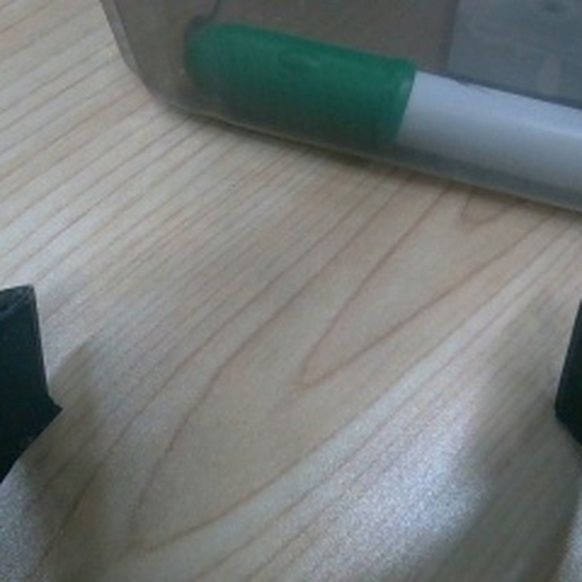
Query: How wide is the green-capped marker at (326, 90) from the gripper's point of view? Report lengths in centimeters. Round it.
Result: 2cm
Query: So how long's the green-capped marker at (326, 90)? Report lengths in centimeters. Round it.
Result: 5cm
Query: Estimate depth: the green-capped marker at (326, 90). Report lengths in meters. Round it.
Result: 0.10m
